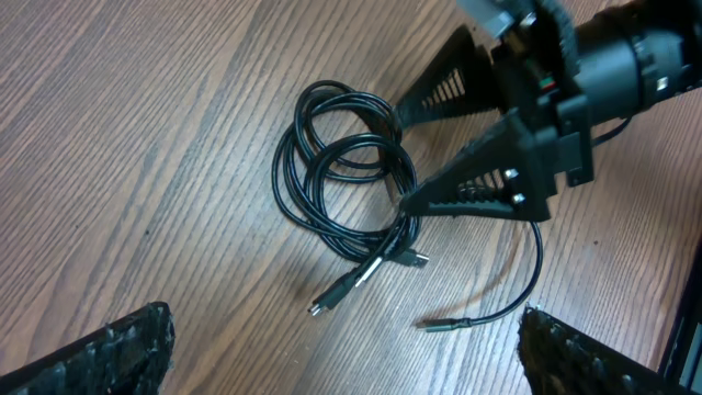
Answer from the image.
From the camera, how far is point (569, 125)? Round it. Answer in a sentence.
From the viewpoint of this photo, point (569, 125) is 7 in away.
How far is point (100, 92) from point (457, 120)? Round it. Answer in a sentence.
Measured in 3D, the distance from point (100, 92) to point (457, 120) is 12 in.
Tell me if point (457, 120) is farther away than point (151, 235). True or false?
true
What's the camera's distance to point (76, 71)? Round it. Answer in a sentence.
In camera coordinates, point (76, 71) has a depth of 11 in.
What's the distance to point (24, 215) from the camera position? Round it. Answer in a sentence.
Point (24, 215) sits 10 in from the camera.
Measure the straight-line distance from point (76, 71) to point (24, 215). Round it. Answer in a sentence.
Measured in 3D, the distance from point (76, 71) to point (24, 215) is 5 in.
